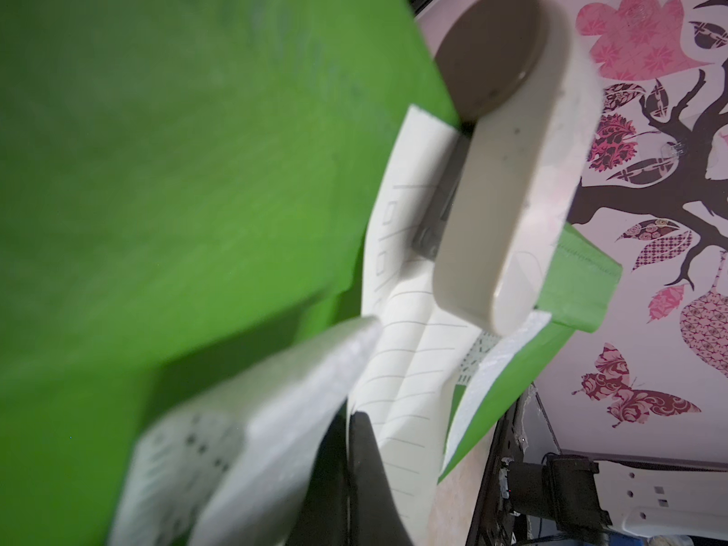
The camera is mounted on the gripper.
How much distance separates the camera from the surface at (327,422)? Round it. 0.07 m.
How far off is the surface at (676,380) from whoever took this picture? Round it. 0.66 m.
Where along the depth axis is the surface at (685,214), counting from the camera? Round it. 0.57 m.
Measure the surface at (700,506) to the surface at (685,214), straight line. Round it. 0.45 m.
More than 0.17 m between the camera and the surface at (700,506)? Yes.
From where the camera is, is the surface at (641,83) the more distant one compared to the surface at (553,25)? Yes.
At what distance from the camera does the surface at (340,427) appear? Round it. 0.08 m.
